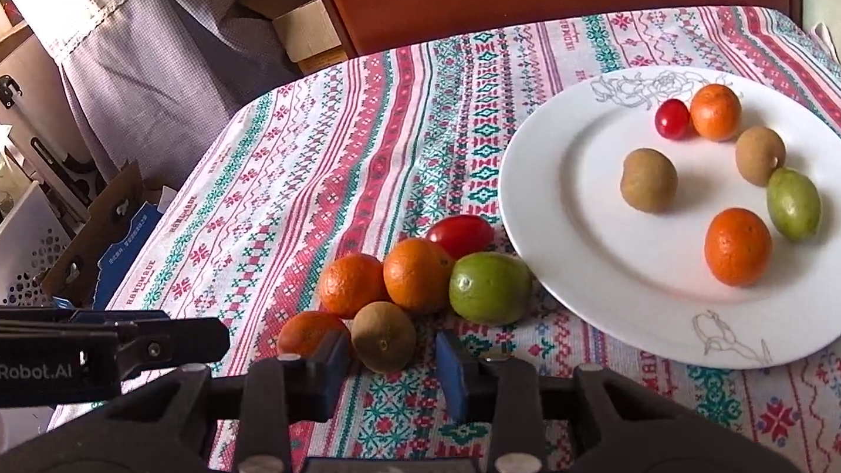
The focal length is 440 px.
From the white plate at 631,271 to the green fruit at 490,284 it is 6.0 centimetres.
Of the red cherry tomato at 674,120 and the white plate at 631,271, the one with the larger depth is the red cherry tomato.
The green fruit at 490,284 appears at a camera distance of 15.8 centimetres.
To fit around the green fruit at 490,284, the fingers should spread 3.1 centimetres.
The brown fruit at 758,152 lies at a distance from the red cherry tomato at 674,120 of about 5.3 centimetres.
